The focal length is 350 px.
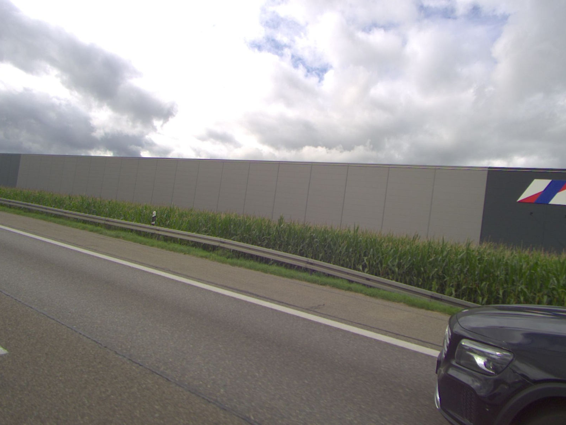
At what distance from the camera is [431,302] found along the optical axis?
8763mm

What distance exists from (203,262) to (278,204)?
5771 cm

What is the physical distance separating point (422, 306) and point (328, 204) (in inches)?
2161

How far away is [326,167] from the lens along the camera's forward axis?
64.2 metres

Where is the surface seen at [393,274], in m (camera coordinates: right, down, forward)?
(3.87, 2.09, 11.99)

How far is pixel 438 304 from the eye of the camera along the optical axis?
8730mm

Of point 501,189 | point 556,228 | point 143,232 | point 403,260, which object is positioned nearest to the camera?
point 403,260

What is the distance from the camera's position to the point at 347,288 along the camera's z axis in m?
9.78

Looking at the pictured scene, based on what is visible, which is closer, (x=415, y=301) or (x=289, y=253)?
(x=415, y=301)

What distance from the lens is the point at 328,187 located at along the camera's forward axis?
208 ft

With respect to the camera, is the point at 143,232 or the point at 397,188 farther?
the point at 397,188

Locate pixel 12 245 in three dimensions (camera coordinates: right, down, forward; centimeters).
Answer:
(-684, 81, 916)

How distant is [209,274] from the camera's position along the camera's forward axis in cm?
888

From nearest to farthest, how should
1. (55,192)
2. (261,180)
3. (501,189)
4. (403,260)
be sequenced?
1. (403,260)
2. (55,192)
3. (501,189)
4. (261,180)

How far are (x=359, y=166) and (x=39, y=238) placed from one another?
54.5 metres

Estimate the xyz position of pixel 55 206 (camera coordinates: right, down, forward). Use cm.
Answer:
(-1592, -40, 2530)

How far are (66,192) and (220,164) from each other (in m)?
51.3

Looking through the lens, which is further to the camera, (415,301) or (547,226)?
(547,226)

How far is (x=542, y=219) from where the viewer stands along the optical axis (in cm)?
4577

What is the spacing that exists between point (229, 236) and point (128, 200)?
14468mm

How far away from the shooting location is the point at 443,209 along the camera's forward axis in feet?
173

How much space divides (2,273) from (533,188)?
186 feet

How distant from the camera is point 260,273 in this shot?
1091 cm
